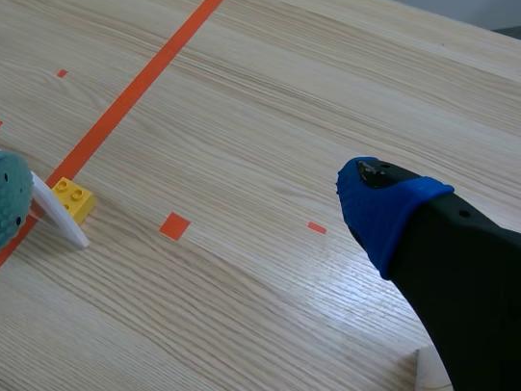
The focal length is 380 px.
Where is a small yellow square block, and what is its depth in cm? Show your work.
Location: (76, 198)
Endpoints: (58, 181), (88, 212)
Span in the image = √((88 - 58)² + (212 - 181)²) = 43 px
Actual span ≈ 3.8 cm
Depth = focal length × actual span / span in the image = 380 × 3.8 / 43 = 33.6 cm
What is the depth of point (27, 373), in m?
0.260
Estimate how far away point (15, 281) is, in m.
0.291
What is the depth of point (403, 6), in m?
0.467
